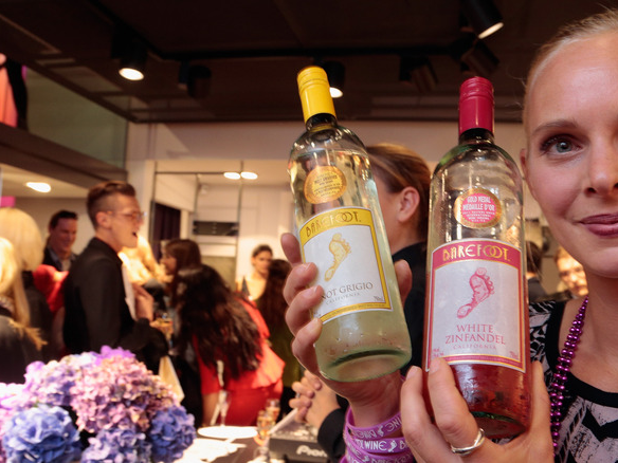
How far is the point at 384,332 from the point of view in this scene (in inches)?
22.9

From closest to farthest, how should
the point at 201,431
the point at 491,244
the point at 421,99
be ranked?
the point at 491,244 < the point at 201,431 < the point at 421,99

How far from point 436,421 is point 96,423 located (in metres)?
1.06

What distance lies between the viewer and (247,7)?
3546mm

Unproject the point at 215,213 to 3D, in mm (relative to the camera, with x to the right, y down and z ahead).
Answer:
(-1044, -207, 6419)

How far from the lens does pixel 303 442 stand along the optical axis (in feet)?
5.69

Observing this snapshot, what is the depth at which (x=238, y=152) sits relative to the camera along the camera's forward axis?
5.81 metres

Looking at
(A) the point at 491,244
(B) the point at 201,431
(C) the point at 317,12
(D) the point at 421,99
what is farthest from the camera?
(D) the point at 421,99

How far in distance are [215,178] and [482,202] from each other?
5853 mm

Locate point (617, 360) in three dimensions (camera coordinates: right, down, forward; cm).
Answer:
(40, 17, 71)

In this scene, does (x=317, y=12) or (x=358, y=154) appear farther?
(x=317, y=12)

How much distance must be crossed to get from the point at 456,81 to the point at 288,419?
10.9ft

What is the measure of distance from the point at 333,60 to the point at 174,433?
10.9 ft

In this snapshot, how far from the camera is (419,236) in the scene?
150 centimetres

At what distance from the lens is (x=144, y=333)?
2531 millimetres

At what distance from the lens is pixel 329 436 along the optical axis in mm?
1216

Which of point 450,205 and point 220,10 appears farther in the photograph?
point 220,10

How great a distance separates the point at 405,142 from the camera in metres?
5.35

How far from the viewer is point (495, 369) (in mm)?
510

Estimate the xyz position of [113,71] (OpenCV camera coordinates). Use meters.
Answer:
(-1.60, -1.32, 4.76)

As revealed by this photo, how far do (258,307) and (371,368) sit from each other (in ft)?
10.7

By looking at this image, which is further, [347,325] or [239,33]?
[239,33]

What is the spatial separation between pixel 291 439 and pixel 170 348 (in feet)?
4.93
